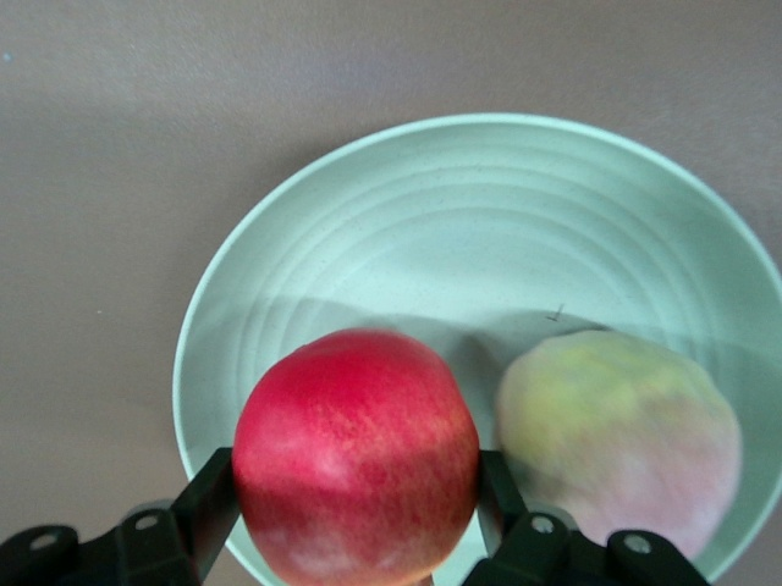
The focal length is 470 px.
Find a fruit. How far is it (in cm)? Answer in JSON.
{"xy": [357, 438], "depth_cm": 11.9}
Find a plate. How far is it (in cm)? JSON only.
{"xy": [482, 235], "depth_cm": 17.1}
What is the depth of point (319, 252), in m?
0.173
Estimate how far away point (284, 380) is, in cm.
13.0
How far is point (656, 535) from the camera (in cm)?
10.1
